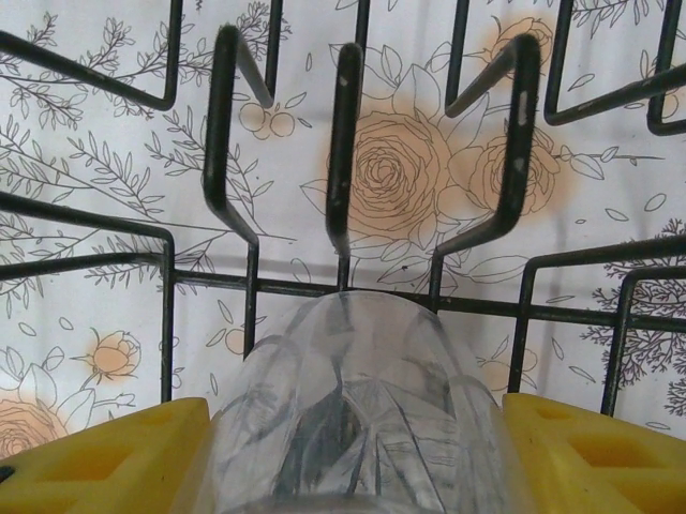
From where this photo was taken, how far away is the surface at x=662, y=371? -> 138 millimeters
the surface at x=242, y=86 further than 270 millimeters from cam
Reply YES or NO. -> NO
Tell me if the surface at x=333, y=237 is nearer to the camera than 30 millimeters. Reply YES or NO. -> NO
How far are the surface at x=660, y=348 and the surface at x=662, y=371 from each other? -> 8 millimeters
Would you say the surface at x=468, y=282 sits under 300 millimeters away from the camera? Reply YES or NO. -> YES
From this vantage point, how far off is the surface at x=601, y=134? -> 132 millimeters
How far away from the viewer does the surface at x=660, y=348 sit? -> 137 millimeters
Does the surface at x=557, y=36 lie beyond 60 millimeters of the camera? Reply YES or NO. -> YES
